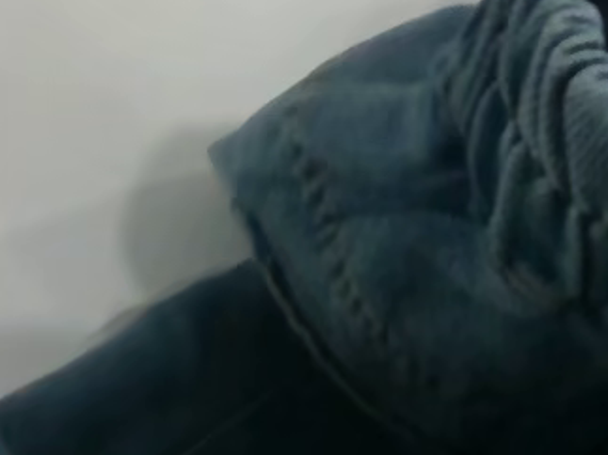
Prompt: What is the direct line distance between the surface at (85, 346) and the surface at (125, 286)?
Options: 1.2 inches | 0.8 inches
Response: 0.8 inches

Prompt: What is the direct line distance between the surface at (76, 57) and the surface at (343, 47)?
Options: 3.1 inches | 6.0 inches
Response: 3.1 inches

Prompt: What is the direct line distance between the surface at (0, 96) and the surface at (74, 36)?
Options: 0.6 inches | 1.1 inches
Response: 1.1 inches

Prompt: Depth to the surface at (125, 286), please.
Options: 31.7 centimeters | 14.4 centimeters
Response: 31.7 centimeters

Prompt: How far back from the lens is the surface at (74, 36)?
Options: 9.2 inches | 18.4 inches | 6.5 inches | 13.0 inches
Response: 13.0 inches

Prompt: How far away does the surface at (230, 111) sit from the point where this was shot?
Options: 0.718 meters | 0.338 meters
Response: 0.338 meters

